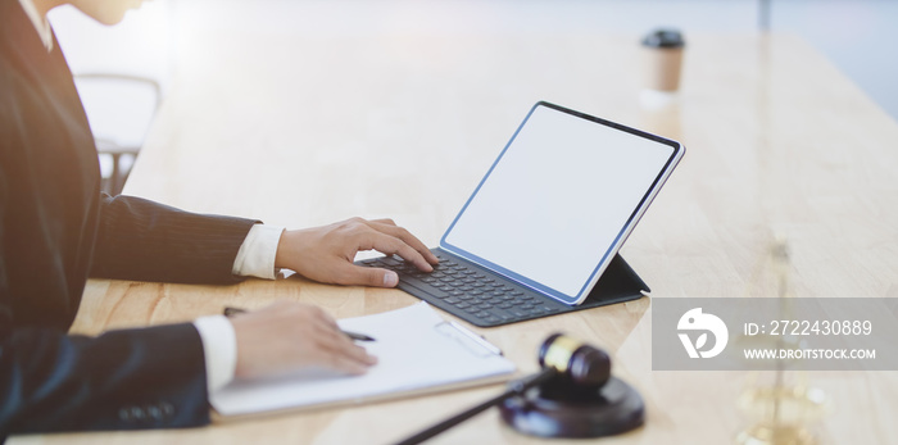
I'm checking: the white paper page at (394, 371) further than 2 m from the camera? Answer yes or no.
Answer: no
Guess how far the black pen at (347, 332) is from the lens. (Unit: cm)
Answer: 158.7 cm
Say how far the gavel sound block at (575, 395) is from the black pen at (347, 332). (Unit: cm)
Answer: 24.9 cm
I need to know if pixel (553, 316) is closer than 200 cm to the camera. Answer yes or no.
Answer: yes
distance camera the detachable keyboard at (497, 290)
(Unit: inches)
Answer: 69.1 in
